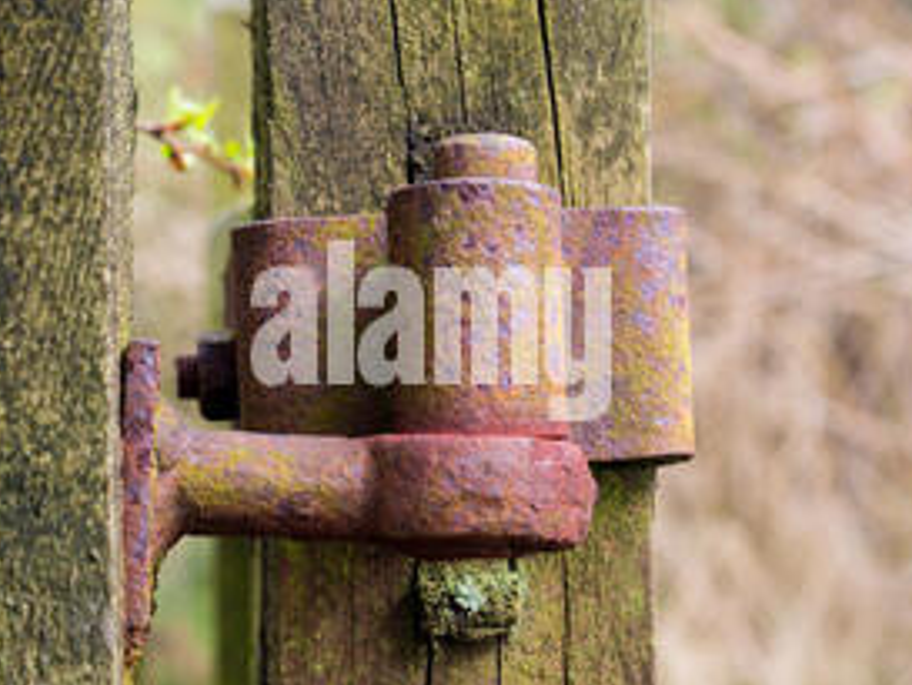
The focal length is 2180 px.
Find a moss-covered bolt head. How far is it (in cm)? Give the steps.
Pixel: (469, 599)
Edge pixels: (419, 599), (522, 599)
Size in pixels = 522 - 419 = 103 px
Physical size ≈ 2.1 cm
Depth = focal length × physical size / size in pixels = 2180 × 2.1 / 103 = 44.4 cm
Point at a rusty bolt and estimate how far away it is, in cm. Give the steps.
Pixel: (486, 158)
Edge pixels: (432, 155), (536, 158)
Size in pixels = √((536 - 432)² + (158 - 155)²) = 104 px
Physical size ≈ 2.0 cm
Depth = focal length × physical size / size in pixels = 2180 × 2.0 / 104 = 41.9 cm
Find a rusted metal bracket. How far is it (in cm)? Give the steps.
Pixel: (419, 422)
Edge pixels: (125, 496), (679, 282)
Size in pixels = √((679 - 125)² + (496 - 282)²) = 594 px
Physical size ≈ 11.1 cm
Depth = focal length × physical size / size in pixels = 2180 × 11.1 / 594 = 40.7 cm
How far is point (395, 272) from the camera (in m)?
0.42
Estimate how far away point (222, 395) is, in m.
0.45
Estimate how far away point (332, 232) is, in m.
0.43
